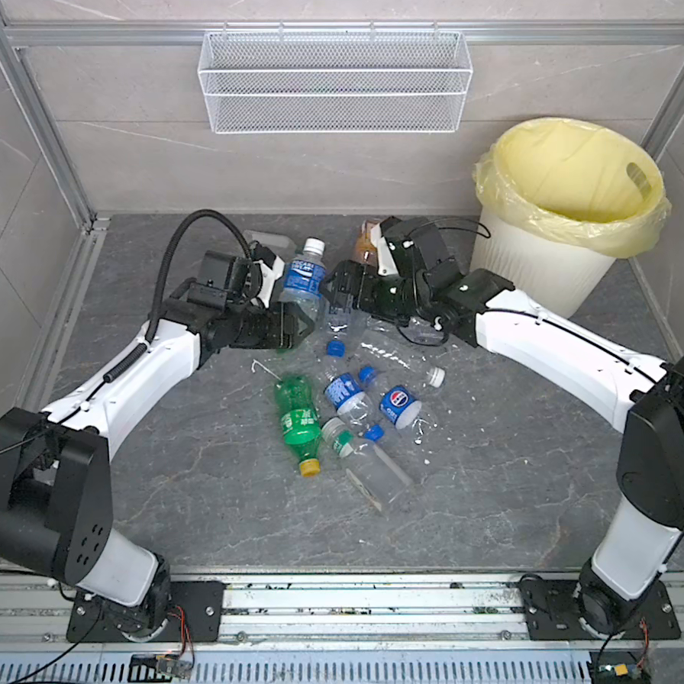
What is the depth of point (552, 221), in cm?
81.8
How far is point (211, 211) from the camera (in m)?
0.729
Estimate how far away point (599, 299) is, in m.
1.088
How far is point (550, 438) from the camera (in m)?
0.918
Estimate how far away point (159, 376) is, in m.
0.562
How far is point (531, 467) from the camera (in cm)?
88.1
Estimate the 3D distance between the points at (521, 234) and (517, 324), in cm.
32.9
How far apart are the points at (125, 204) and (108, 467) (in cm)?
88.7
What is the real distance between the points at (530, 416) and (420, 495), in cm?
23.8
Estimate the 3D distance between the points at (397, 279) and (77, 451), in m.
0.440
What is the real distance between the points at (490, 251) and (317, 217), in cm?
41.1
